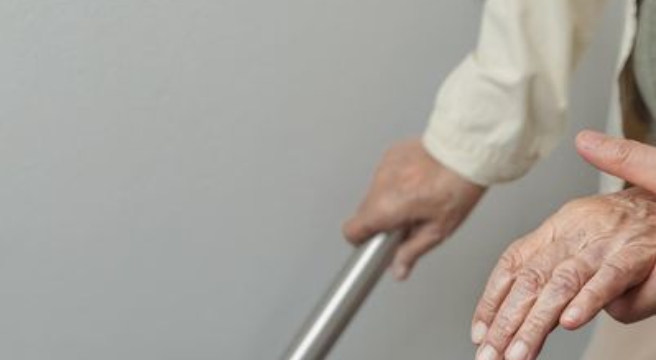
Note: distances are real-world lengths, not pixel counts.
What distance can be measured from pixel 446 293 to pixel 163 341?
1.09 ft

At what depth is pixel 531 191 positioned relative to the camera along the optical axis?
50.5 inches

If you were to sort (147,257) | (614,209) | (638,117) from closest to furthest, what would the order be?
(614,209) → (638,117) → (147,257)

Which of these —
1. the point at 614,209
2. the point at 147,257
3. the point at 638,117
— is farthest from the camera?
the point at 147,257

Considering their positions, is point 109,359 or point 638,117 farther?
point 109,359

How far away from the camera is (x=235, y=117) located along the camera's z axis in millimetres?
1037

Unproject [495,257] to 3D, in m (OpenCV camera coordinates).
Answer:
(0.18, 0.08, 1.29)

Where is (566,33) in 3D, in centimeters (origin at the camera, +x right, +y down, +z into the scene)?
(18, -11, 90)

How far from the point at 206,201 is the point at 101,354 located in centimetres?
16

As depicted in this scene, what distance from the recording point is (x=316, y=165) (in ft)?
3.63

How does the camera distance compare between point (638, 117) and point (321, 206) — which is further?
point (321, 206)

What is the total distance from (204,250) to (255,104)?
0.14 metres

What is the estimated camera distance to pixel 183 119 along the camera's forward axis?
1008 millimetres

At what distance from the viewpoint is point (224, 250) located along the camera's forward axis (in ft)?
3.56

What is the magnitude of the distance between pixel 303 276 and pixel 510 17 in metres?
0.36

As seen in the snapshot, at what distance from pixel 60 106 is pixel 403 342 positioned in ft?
1.59

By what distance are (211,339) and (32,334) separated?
174 mm

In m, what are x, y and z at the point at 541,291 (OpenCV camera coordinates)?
(0.10, 0.05, 0.57)

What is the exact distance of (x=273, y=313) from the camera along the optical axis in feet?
3.73

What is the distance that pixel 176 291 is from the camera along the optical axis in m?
1.07

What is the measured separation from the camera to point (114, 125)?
97 cm

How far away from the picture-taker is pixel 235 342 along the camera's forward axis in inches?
44.4
